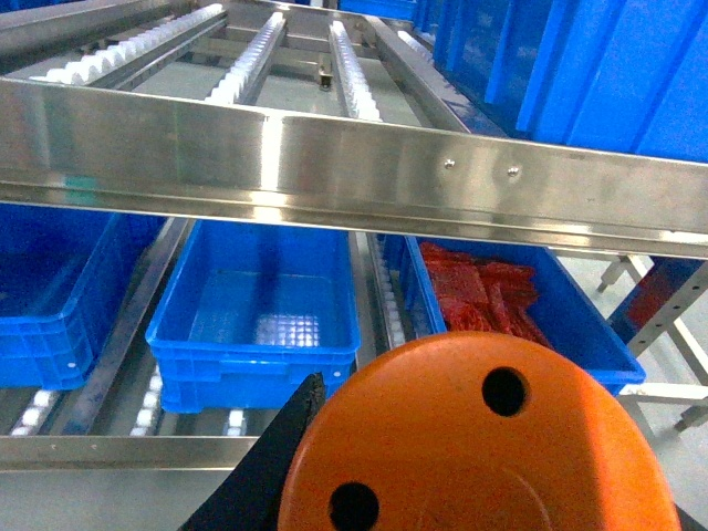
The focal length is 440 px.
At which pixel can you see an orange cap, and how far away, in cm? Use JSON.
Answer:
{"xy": [465, 444], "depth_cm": 6.7}

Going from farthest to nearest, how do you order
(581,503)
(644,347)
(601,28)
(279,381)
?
(644,347) → (279,381) → (601,28) → (581,503)

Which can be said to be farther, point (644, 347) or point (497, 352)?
point (644, 347)

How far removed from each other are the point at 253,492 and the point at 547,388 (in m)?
0.05

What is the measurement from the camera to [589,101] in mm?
353

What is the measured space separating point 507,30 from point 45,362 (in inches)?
31.61

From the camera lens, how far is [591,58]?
34.8 centimetres

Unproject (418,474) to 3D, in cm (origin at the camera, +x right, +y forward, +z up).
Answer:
(0.9, 6.6, -3.0)

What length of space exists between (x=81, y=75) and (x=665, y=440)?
4.948 ft

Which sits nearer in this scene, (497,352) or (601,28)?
(497,352)

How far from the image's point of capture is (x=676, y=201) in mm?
383

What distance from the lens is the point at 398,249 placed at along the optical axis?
110.3 centimetres

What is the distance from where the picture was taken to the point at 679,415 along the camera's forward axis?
1273mm

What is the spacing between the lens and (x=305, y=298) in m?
1.03

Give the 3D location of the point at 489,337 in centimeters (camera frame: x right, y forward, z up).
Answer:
(2.0, 7.1, -1.0)

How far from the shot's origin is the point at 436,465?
67 millimetres

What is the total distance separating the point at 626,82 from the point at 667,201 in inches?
4.46

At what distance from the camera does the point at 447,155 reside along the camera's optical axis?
13.57 inches
